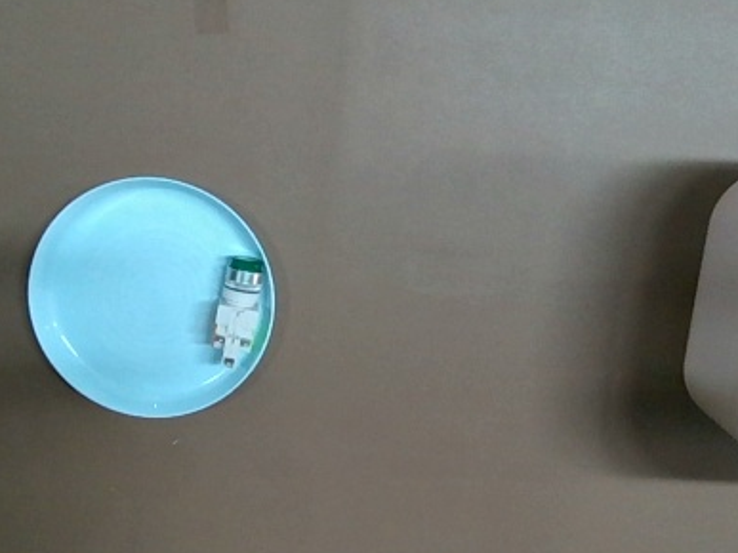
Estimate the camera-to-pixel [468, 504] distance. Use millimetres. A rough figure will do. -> approx. 617 mm
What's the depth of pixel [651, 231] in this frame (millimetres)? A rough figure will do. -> approx. 590 mm
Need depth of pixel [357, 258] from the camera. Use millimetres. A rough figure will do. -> approx. 569 mm
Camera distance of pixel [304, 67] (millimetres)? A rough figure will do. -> approx. 539 mm
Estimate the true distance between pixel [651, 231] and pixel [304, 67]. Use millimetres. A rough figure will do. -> approx. 292 mm
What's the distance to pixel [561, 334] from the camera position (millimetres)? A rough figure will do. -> approx. 598 mm
